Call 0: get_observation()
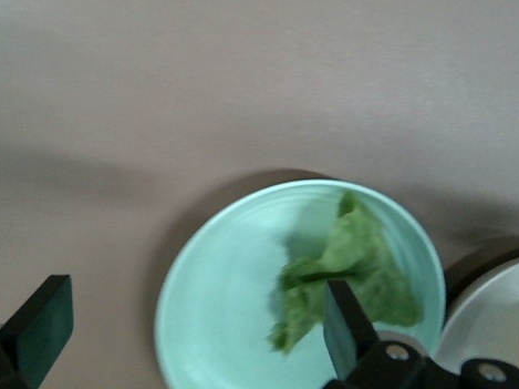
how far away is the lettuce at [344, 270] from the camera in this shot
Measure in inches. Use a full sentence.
Seen from the camera, the lettuce at [344, 270] lies at a depth of 11.2 inches.

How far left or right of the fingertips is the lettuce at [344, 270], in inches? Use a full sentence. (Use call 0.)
Seen from the wrist camera, the lettuce at [344, 270] is offset from the fingertips by 3.5 inches right.

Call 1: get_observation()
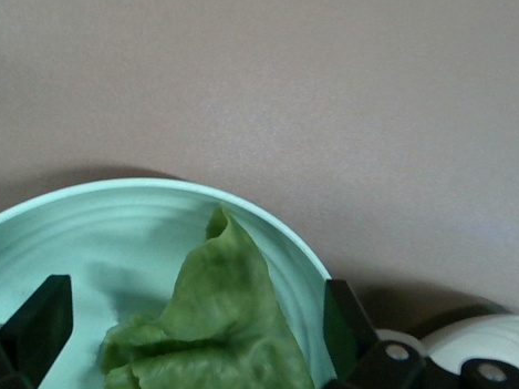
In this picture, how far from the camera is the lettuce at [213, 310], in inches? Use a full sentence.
Judging by eye, the lettuce at [213, 310] is 6.6 inches from the camera.

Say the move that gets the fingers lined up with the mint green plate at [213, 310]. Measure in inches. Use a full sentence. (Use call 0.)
The horizontal and vertical correction to target the mint green plate at [213, 310] is 0.1 inches right and 2.6 inches down.

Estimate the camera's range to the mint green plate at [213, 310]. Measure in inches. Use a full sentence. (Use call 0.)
The camera is separated from the mint green plate at [213, 310] by 11.4 inches.

